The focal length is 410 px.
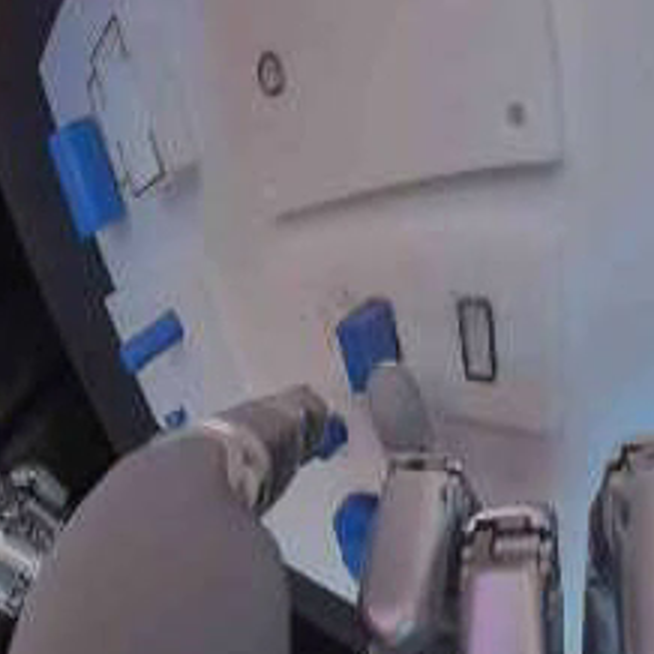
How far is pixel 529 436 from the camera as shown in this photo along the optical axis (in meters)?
0.128

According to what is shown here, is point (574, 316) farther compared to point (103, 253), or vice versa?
point (103, 253)

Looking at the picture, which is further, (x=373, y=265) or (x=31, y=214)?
(x=31, y=214)

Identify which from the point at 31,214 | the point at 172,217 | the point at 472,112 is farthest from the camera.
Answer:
the point at 31,214

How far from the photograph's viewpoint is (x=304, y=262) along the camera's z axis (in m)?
0.168

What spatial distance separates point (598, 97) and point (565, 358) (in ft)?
0.201

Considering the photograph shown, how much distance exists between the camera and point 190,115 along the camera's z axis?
0.184 meters

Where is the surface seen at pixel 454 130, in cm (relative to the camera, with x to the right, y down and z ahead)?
(3.3, -4.4, 10.6)

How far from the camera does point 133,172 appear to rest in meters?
0.197

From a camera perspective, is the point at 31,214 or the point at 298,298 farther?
the point at 31,214

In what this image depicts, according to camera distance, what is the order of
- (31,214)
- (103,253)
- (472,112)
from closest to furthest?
1. (472,112)
2. (103,253)
3. (31,214)

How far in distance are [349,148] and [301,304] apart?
0.063 m

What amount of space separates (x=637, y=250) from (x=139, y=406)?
44.4 cm

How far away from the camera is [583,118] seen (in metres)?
0.088

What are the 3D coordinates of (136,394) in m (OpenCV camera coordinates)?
(-0.205, 0.049, 0.410)

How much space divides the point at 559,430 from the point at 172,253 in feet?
0.703

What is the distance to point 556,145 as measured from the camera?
9.1 cm

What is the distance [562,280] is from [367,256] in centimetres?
6.6

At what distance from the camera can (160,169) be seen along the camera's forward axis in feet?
0.592

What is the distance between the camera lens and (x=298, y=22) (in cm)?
12.5

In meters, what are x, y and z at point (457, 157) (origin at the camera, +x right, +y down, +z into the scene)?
(0.035, -0.039, 0.108)

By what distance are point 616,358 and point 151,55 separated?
205 millimetres

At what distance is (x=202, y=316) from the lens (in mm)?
233
